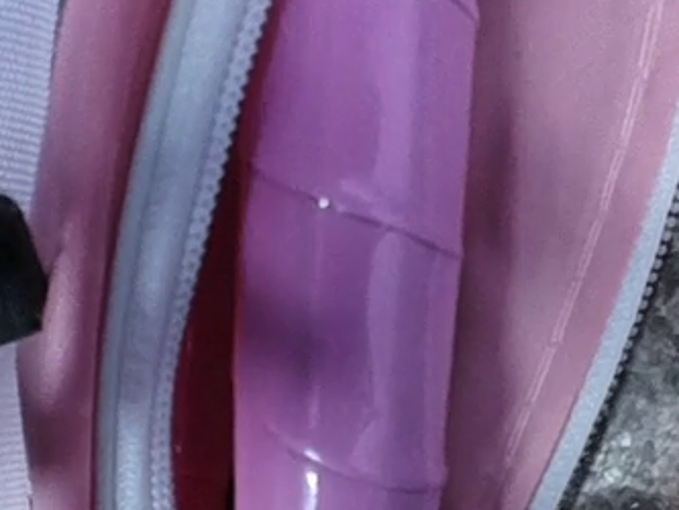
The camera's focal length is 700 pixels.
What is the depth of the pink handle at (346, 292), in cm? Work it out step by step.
Actual size ≈ 2.4 cm
Edge pixels: (238, 286), (458, 300)
Size in the image = √((458 − 238)² + (300 − 286)²) = 220 px
Distance = focal length × actual size / size in the image = 700 × 2.4 / 220 = 7.6 cm
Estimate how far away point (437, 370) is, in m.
0.07
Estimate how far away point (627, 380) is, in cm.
7.8
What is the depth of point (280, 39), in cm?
6.8
